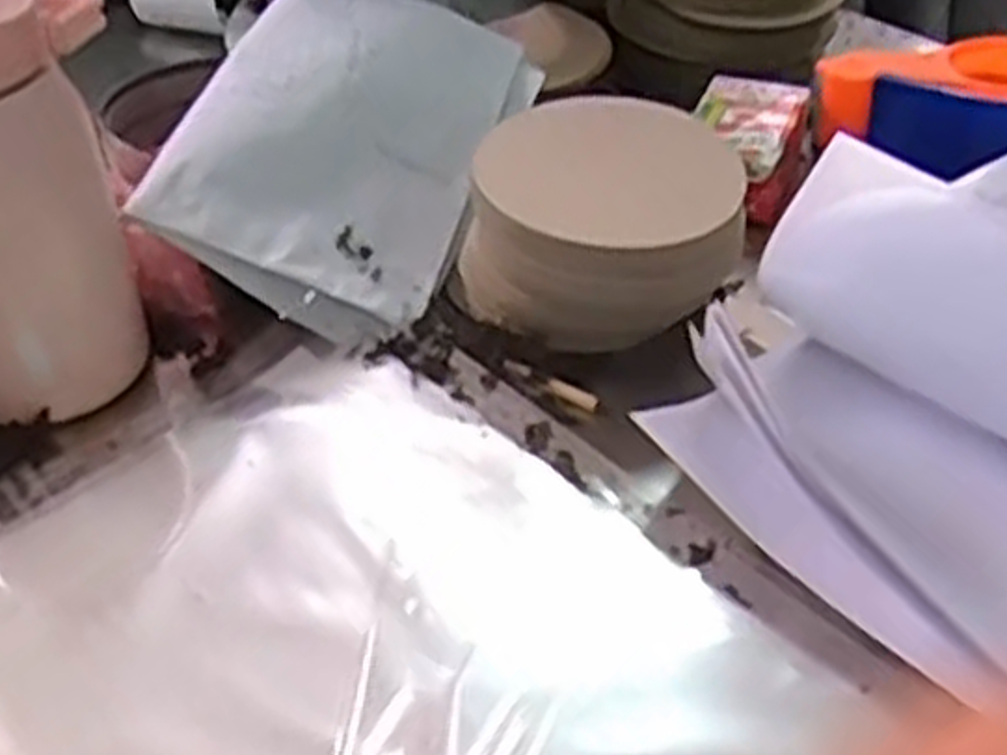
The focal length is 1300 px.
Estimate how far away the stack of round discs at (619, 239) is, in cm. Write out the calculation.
Opposite edges: (466, 225), (746, 225)
Actual span ~ 14.8 cm
Span in the image = 746 - 466 = 280 px
Distance from the camera = focal length * actual span / span in the image = 1300 * 14.8 / 280 = 68.7 cm
